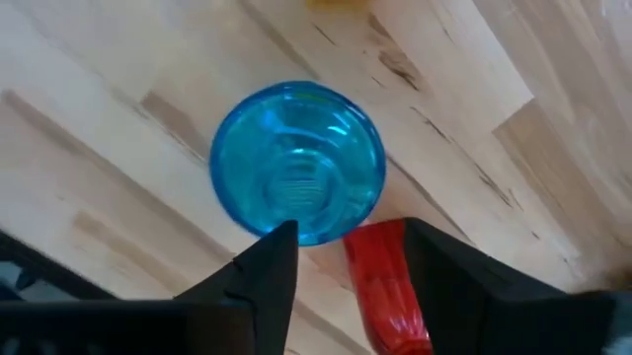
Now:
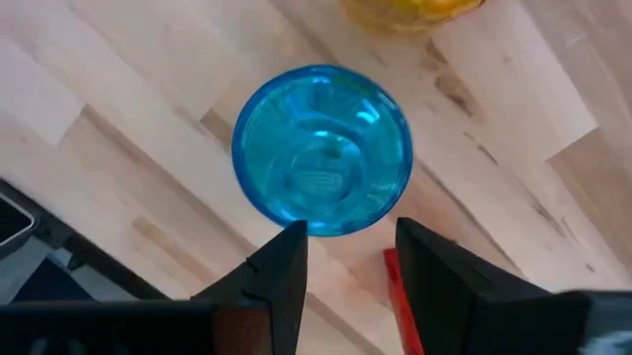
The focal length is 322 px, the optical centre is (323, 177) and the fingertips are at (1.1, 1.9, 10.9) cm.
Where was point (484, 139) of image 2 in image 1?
[430, 113]
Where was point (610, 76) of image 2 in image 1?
[541, 48]
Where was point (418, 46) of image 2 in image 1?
[360, 19]
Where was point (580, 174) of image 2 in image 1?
[520, 143]
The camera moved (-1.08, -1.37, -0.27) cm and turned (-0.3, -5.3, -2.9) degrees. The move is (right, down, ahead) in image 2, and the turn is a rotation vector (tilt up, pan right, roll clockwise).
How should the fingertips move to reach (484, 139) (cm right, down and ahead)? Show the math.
Match in image 1: (430, 113)
Lens distortion: small
Corrected for the turn = (430, 113) rotated by (0.3, 5.3, 2.9) degrees = (468, 115)
Shift in y = 115 - 139 = -24 px
Pixels from centre = 115 - 177 = -62 px
Depth = (focal length × move down - pixels from centre × move ahead) / shift = (322 × (-1.37) - (-62) × (-0.27)) / (-24) = (-441.14 - 16.74) / (-24) = -457.88 / (-24) = 19.1 cm
Right of the camera = (x - centre x) × depth / focal length = (484 - 323) × 19.1 / 322 = 9.6 cm
Down from the camera = (y - centre y) × depth / focal length = (139 - 177) × 19.1 / 322 = -2.3 cm
From the fingertips = (right, down, depth) - fingertips = (9.6, -2.3, 19.1) - (1.1, 1.9, 10.9) = (8.5, -4.2, 8.2) cm
If I closed now, would that point be between the fingertips? no
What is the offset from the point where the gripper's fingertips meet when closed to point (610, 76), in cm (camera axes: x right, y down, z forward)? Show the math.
Match in image 1: (541, 48)
Lens distortion: small
Corrected for the turn = (541, 48) rotated by (0.3, 5.3, 2.9) degrees = (595, 49)
Shift in y = 49 - 76 = -27 px
Pixels from centre = 49 - 177 = -128 px
Depth = (focal length × move down - pixels from centre × move ahead) / shift = (322 × (-1.37) - (-128) × (-0.27)) / (-27) = (-441.14 - 34.56) / (-27) = -475.7 / (-27) = 17.6 cm
Right of the camera ≈ 15.9 cm
Down from the camera ≈ -5.6 cm
From the fingertips = (right, down, depth) - fingertips = (15.9, -5.6, 17.6) - (1.1, 1.9, 10.9) = (14.8, -7.5, 6.7) cm
If I closed now, would that point be between the fingertips? no
